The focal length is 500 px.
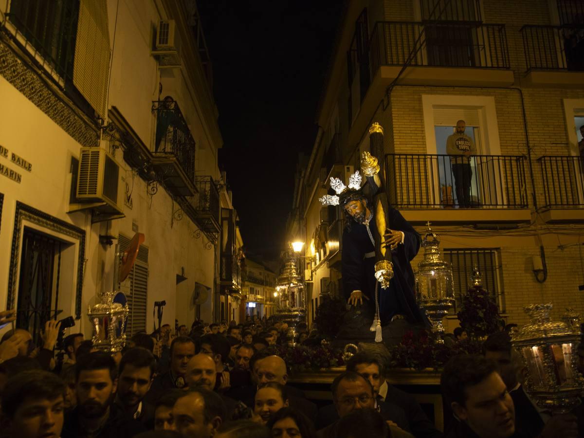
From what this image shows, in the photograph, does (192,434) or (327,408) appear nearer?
(192,434)

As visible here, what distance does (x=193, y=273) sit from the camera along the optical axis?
18.3m

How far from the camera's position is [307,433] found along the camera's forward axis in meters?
2.87

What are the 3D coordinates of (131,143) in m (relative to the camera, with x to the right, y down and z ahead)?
(-3.16, -1.49, 9.89)

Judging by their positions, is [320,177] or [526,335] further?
[320,177]

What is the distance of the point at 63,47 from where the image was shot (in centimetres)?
717

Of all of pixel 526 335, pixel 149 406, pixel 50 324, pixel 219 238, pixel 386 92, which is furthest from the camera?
pixel 219 238

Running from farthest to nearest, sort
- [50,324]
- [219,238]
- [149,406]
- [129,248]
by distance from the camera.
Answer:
[219,238] > [129,248] > [50,324] > [149,406]

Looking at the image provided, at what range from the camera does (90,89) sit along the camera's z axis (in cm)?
792

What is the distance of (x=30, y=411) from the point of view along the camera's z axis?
2680mm

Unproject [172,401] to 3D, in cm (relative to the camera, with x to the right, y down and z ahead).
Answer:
(-73, 111, 306)

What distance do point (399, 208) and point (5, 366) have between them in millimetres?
9696

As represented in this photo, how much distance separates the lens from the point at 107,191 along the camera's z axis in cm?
779

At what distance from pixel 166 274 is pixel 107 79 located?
6.29m

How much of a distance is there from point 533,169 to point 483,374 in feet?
37.3

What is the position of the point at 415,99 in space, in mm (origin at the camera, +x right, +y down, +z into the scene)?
(3096, -2987, 12614)

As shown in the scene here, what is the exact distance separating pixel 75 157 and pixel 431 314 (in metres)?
5.52

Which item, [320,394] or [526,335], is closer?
[526,335]

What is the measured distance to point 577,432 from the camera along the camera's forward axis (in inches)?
89.3

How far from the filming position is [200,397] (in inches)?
119

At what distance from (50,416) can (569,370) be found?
2.72m

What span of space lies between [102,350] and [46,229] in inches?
98.9

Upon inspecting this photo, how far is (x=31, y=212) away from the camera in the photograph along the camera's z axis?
20.2ft
